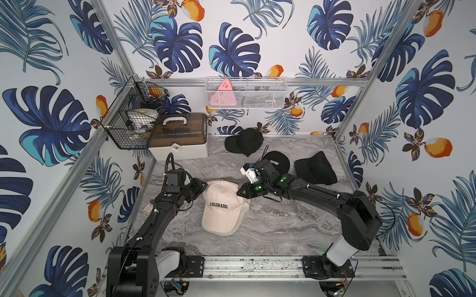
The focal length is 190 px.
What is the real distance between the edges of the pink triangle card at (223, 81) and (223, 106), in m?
0.119
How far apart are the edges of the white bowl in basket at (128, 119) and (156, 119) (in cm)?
12.3
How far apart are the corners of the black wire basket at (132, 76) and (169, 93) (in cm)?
19.5
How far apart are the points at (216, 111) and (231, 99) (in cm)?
25.3
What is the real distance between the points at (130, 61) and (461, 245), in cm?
142.2
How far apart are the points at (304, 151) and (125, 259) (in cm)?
102.9
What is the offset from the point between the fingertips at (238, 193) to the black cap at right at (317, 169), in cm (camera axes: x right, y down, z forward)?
44.0, -9.8, 20.1
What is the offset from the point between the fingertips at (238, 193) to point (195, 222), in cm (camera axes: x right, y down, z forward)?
-20.3, 14.6, 5.4
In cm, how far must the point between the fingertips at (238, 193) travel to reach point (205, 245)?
26.9
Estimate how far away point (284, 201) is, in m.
0.949
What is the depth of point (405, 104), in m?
0.746
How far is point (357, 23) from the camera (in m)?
0.766
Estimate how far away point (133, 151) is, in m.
0.977
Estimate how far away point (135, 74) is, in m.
0.925
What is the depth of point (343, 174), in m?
1.062
